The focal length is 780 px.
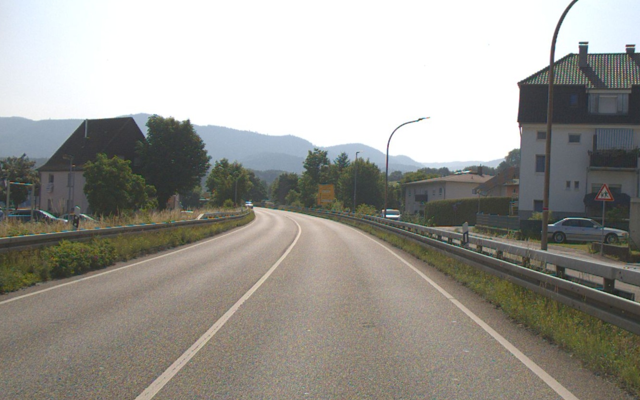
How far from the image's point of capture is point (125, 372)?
746 cm

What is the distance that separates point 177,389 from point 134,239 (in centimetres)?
1813

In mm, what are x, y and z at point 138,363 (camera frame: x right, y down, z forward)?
(-1781, 1539, 7774)

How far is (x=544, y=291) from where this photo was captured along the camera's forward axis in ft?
34.8

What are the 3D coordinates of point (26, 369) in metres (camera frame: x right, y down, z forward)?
(-2.77, 1.53, 7.54)

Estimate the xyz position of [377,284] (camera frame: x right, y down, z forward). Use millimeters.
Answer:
(1165, 1636, 15637)

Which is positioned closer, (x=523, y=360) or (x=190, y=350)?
(x=523, y=360)

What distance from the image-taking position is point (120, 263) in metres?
21.0

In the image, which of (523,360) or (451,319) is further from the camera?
(451,319)

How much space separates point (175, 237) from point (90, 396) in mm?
22121

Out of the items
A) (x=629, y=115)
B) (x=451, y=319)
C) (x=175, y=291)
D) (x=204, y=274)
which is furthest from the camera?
(x=629, y=115)

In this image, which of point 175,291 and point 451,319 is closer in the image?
point 451,319

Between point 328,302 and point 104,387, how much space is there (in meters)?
6.36

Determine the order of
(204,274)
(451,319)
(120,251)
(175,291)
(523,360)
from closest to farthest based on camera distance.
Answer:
(523,360) < (451,319) < (175,291) < (204,274) < (120,251)

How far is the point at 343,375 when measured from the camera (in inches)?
285

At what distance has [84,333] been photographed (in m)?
9.75

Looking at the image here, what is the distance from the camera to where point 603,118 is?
5351 cm

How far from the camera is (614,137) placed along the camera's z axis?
5269 cm

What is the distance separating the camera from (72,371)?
7544 mm

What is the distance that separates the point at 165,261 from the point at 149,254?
262cm

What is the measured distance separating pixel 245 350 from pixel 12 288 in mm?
7364

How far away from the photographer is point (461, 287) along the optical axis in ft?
49.7

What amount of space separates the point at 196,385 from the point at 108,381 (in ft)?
2.76
